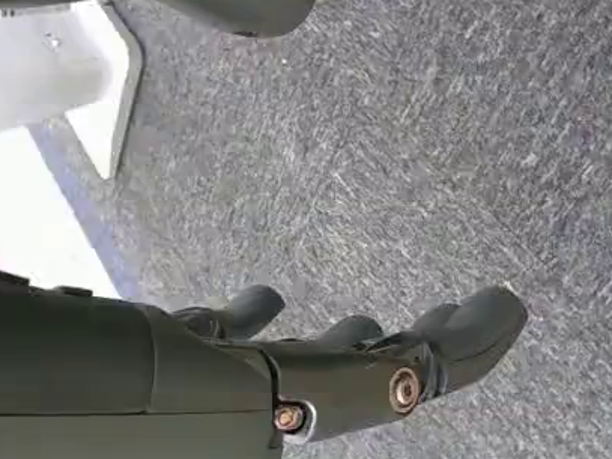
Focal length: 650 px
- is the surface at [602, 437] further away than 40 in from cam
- no
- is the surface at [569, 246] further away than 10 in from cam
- yes
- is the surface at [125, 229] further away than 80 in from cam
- no
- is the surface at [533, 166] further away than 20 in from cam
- yes
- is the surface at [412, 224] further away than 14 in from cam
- yes
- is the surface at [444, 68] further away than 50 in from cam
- no
